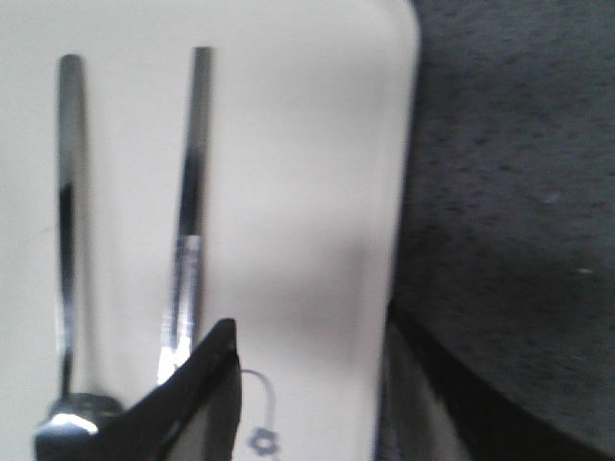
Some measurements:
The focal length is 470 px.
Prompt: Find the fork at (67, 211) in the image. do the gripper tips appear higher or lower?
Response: In the image, the gripper tips appear lower than the fork at (67, 211).

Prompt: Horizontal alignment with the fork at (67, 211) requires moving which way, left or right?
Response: That's left.

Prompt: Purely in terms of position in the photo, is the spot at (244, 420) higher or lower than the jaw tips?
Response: In the photo, the spot at (244, 420) appears lower than the jaw tips.

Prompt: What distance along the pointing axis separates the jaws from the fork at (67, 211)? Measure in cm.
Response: Around 8.2 cm forward.

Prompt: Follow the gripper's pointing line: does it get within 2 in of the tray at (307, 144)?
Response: yes

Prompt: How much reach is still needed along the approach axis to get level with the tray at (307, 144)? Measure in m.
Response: 0.089 m along the approach axis.

